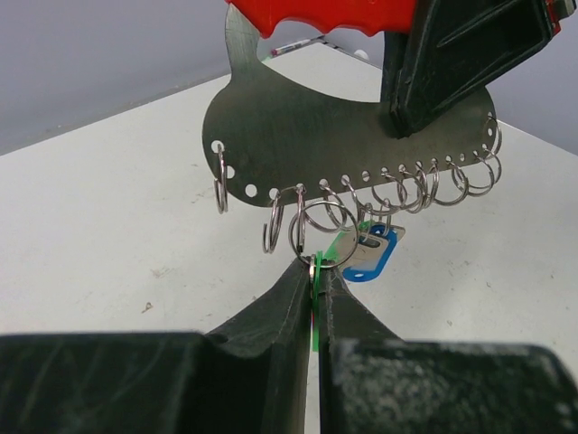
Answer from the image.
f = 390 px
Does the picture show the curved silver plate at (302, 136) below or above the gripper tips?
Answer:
above
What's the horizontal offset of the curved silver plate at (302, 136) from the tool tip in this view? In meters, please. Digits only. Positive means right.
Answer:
-0.005
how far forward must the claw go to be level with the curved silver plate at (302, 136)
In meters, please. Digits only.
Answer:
0.030
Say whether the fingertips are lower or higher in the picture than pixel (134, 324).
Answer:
higher
